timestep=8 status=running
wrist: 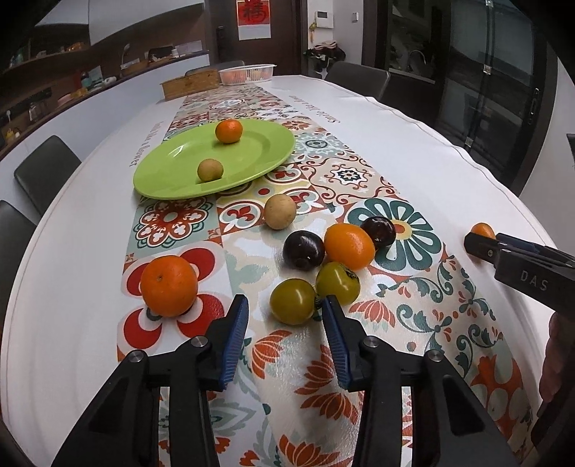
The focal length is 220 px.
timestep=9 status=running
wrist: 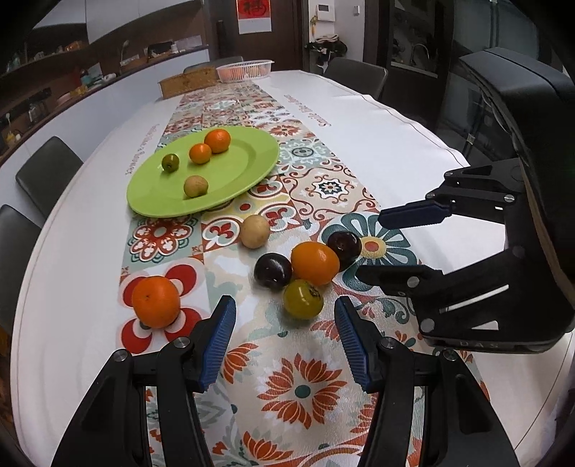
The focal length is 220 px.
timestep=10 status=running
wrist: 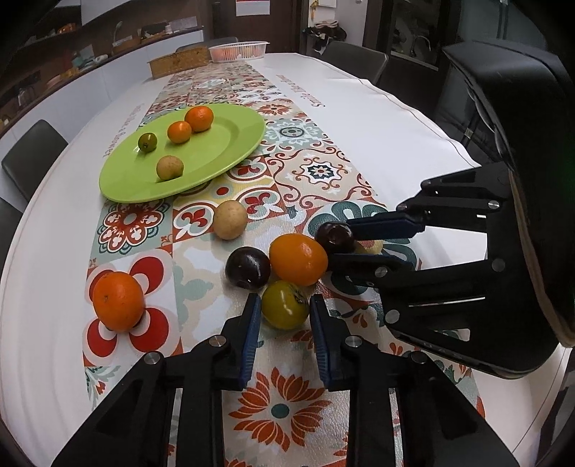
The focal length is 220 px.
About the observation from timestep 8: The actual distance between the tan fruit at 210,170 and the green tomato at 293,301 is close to one hundred sixty-five millimetres.
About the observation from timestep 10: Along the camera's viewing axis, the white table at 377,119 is three hundred seventeen millimetres out.
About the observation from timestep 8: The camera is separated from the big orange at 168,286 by one hundred nineteen millimetres.
